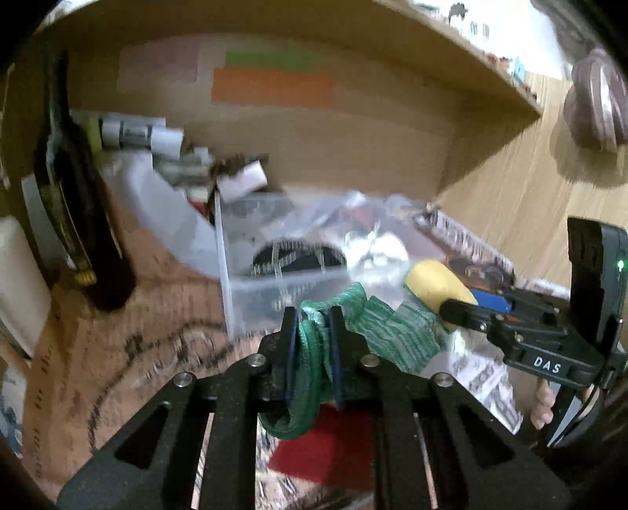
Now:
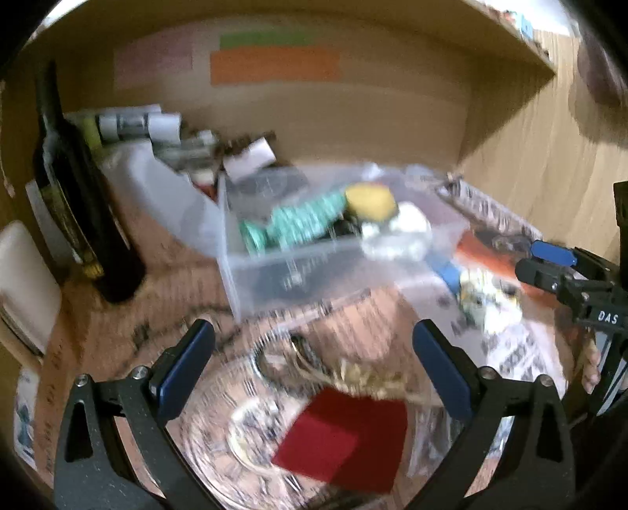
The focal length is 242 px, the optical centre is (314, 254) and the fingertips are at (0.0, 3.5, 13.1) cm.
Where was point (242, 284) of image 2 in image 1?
[238, 304]
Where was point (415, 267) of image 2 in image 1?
[393, 294]
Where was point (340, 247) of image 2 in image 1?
[328, 276]
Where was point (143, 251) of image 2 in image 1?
[135, 262]
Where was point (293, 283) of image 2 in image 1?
[284, 305]
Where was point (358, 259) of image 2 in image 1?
[343, 286]
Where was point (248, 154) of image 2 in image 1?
[242, 175]
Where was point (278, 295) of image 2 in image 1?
[268, 315]
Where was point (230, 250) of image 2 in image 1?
[230, 271]
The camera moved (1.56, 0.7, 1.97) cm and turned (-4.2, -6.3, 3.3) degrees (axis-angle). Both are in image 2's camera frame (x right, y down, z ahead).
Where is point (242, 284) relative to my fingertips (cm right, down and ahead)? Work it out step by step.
Same point in image 1: (238, 304)
Lens distortion: small
Corrected for the turn = (238, 304) rotated by (4.2, 6.3, -3.3) degrees = (269, 288)
Shift in x = 269 − 242 = 27 px
Pixels from centre = 269 − 314 = -45 px
Depth = (focal length × move right − pixels from centre × move ahead) / shift = (242 × 1.56 − (-45) × 1.97) / 27 = (377.52 − (-88.65)) / 27 = 466.17 / 27 = 17.3 cm
Right of the camera ≈ -5.3 cm
Down from the camera ≈ 2.3 cm
Offset = (right, down, depth) − fingertips = (-5.3, 2.3, 17.3) − (0.0, 3.5, 13.1) = (-5.3, -1.2, 4.2) cm
Would the fingertips close on that exact spot? no
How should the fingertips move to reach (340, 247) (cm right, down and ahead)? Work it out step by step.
Same point in image 1: (328, 276)
Lens distortion: small
Corrected for the turn = (328, 276) rotated by (4.2, 6.3, -3.3) degrees = (356, 257)
Shift in x = 356 − 340 = 16 px
Pixels from centre = 356 − 314 = 42 px
Depth = (focal length × move right − pixels from centre × move ahead) / shift = (242 × 1.56 − 42 × 1.97) / 16 = (377.52 − 82.74) / 16 = 294.78 / 16 = 18.4 cm
Right of the camera = (x − centre x) × depth / focal length = (340 − 314) × 18.4 / 242 = 2.0 cm
Down from the camera = (y − centre y) × depth / focal length = (247 − 254) × 18.4 / 242 = -0.5 cm
Offset = (right, down, depth) − fingertips = (2.0, -0.5, 18.4) − (0.0, 3.5, 13.1) = (2.0, -4.0, 5.3) cm
Would the fingertips close on that exact spot? no
